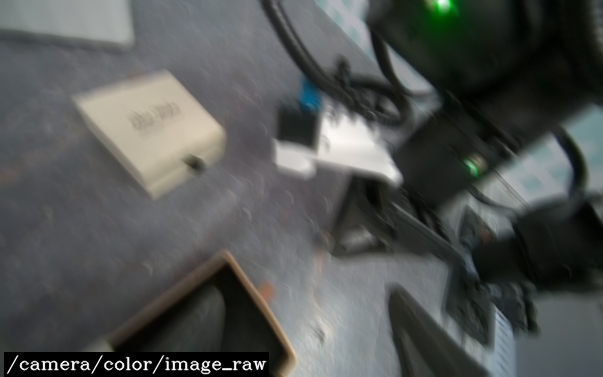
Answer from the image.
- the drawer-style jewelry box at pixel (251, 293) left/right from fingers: 41 mm to the left
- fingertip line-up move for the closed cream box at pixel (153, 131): 126 mm to the left / 45 mm up
